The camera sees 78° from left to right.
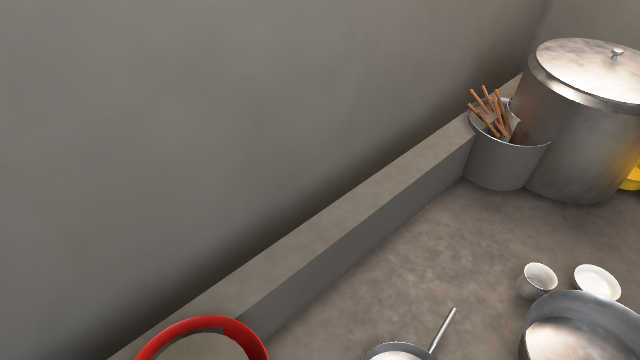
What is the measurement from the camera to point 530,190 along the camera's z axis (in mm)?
1922

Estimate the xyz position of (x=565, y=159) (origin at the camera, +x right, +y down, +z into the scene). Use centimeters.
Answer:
(105.8, -8.8, 171.0)

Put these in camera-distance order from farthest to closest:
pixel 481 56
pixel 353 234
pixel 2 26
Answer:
pixel 481 56, pixel 353 234, pixel 2 26

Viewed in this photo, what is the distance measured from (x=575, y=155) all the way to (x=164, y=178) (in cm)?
162.2

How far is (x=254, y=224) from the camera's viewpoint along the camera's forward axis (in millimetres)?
1557

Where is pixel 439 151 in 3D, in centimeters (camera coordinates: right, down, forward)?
(50.7, -12.1, 168.3)

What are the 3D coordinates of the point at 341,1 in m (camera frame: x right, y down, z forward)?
(0.068, -0.561, 1.248)

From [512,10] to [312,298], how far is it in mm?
1946

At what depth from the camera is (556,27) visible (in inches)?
101.65

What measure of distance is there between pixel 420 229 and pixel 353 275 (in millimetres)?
387

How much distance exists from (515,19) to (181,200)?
2.18m

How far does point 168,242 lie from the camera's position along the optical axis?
4.171 ft

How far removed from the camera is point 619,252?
5.472 ft

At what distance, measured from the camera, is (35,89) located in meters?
0.78

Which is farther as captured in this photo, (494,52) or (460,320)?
(494,52)

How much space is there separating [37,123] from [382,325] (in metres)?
1.17

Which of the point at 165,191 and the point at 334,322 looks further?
the point at 334,322

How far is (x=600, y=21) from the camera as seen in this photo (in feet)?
7.86

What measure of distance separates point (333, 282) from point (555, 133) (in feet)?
3.69

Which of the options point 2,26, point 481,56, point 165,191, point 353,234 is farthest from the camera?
point 481,56

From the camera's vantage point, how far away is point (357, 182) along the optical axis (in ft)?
6.57

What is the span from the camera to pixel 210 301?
1144 millimetres

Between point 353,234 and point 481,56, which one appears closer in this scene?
point 353,234
